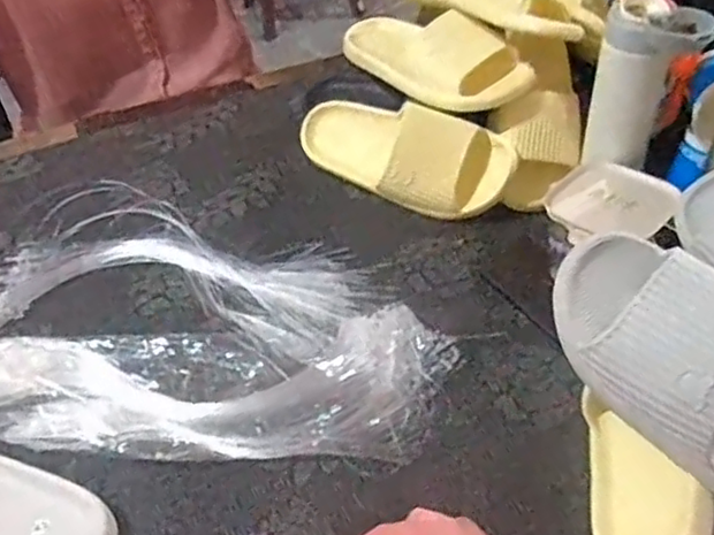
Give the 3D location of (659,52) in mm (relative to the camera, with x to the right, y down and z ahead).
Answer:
(271, -193, 659)

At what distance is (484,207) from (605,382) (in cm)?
31.0

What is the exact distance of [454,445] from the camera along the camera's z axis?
0.604 metres

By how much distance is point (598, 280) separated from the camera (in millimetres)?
515

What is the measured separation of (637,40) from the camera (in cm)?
66.8

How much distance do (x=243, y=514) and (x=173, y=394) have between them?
0.438ft

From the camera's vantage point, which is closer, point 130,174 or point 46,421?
point 46,421

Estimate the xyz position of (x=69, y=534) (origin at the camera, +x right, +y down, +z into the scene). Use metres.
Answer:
(-0.215, 0.200, 0.559)

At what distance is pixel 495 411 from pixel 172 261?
0.366 m

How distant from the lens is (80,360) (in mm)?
664

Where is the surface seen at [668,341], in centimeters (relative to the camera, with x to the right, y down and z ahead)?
(19.9, 4.7, 47.3)

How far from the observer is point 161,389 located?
2.143 ft

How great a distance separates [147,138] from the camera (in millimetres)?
955

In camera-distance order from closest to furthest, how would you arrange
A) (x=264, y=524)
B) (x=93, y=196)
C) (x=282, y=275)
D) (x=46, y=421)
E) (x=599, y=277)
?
1. (x=599, y=277)
2. (x=264, y=524)
3. (x=46, y=421)
4. (x=282, y=275)
5. (x=93, y=196)

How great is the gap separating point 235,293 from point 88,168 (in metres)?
0.310

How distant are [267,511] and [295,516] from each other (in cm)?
2.2

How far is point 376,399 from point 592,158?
1.174ft

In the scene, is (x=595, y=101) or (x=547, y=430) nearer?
(x=547, y=430)

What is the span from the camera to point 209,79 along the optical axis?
3.474 feet

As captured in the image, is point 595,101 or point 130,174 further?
point 130,174

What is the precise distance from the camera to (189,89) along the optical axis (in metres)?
1.054

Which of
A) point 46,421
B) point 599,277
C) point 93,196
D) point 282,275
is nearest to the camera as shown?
point 599,277

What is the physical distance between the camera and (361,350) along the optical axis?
654 mm
